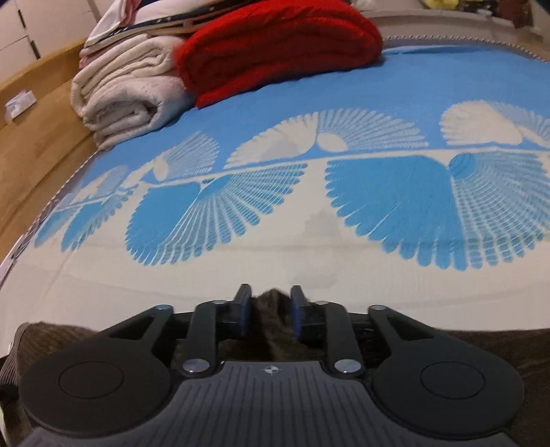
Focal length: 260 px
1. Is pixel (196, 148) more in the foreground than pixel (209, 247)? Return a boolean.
False
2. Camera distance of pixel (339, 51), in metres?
0.509 m.
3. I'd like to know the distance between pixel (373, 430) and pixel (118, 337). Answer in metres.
0.078 m.
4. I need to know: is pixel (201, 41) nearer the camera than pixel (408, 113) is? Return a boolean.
False
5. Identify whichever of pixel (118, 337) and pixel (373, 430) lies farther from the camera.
Pixel (118, 337).
